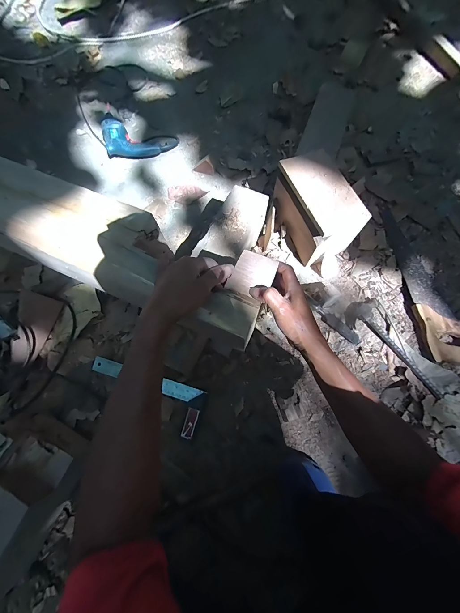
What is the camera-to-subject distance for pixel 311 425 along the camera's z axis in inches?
23.31

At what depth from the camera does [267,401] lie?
0.610 m

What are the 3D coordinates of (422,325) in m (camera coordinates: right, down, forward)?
(0.493, 0.048, 0.644)

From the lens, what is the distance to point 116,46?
1033 millimetres

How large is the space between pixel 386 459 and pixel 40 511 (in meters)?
0.593

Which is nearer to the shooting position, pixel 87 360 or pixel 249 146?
pixel 87 360

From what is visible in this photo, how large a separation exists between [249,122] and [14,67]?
0.980 m

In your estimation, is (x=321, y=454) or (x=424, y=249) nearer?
(x=321, y=454)

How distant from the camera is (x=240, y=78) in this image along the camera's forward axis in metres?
0.999

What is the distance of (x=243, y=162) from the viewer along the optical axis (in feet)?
2.828

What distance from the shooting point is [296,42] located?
105.4cm

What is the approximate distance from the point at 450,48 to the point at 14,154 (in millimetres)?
1635

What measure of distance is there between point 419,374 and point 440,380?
0.045 metres

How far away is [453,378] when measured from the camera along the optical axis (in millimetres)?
595

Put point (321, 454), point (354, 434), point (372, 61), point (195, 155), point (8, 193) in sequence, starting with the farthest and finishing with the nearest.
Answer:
point (372, 61) > point (195, 155) > point (321, 454) > point (8, 193) > point (354, 434)

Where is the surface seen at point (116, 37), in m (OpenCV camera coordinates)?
(-0.468, -1.111, 1.038)

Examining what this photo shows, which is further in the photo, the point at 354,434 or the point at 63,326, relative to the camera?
the point at 63,326

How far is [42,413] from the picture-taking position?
586 millimetres

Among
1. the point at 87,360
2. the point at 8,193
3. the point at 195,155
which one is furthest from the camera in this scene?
the point at 195,155

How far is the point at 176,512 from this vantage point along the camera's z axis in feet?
1.780

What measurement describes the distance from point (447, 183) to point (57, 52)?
60.37 inches

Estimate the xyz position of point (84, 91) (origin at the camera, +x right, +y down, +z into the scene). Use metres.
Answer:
(-0.558, -0.822, 0.963)

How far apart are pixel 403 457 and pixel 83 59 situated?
1583mm
